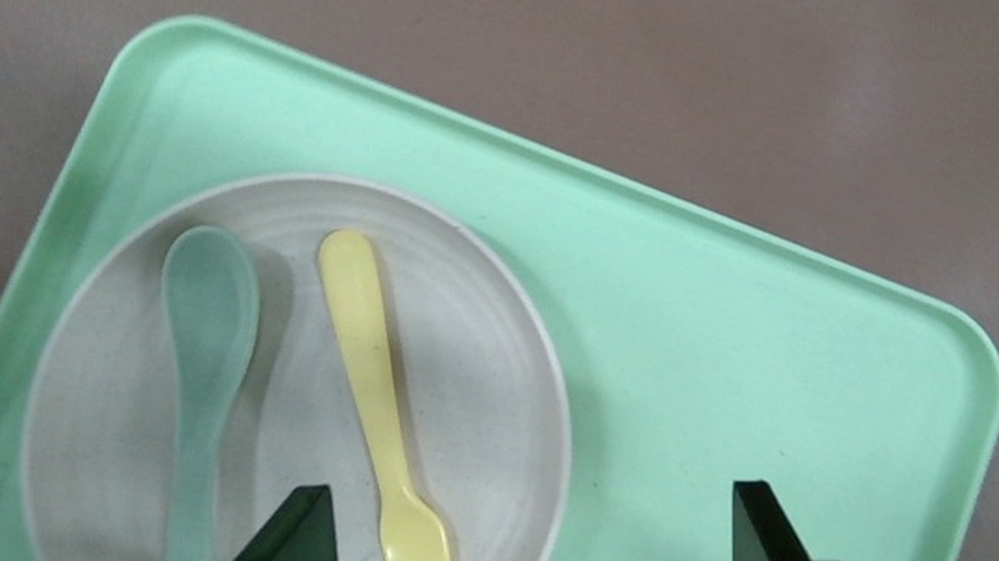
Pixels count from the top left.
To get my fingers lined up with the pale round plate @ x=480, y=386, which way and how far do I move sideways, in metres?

0.028 m left

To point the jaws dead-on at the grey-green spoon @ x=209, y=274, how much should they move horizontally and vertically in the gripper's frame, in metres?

0.126 m left and 0.035 m up

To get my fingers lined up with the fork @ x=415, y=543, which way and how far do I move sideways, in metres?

0.051 m left

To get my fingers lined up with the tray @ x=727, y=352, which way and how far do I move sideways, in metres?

0.070 m right

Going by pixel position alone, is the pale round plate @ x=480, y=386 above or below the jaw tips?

above

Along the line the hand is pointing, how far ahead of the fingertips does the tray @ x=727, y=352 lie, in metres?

0.121 m

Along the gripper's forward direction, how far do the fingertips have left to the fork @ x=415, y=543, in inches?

3.8 in

